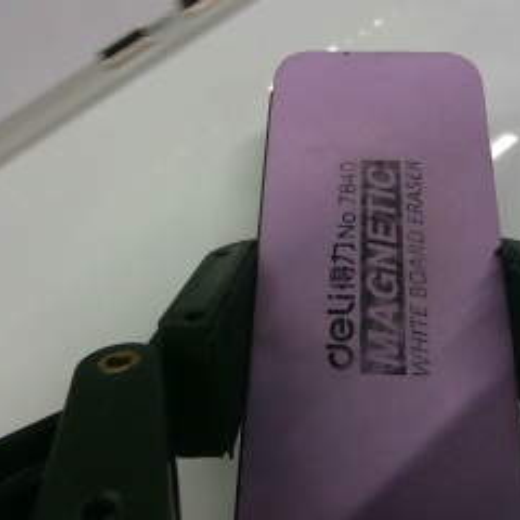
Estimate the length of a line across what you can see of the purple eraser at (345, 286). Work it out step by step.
Physical span: about 4.4 cm
Endpoints: (258, 286), (503, 286)
Span in the image = 503 - 258 = 245 px
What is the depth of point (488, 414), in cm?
7.7
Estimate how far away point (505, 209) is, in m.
0.13
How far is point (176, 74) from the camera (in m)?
0.16
